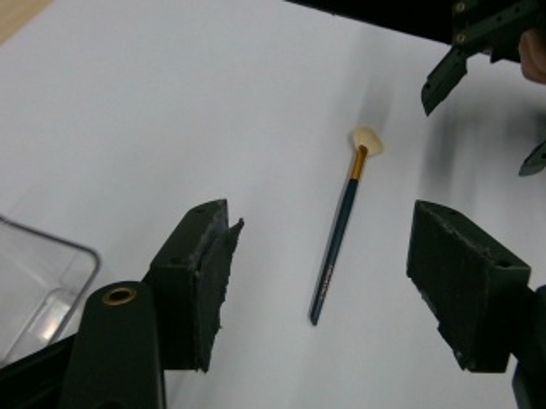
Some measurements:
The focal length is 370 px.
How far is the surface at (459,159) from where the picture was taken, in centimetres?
29.8
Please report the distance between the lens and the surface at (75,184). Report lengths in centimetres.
25.4
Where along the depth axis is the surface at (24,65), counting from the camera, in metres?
0.309
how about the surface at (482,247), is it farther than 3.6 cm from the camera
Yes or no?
yes
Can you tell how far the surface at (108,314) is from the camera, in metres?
0.063
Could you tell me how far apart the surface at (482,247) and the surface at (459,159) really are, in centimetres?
25.6
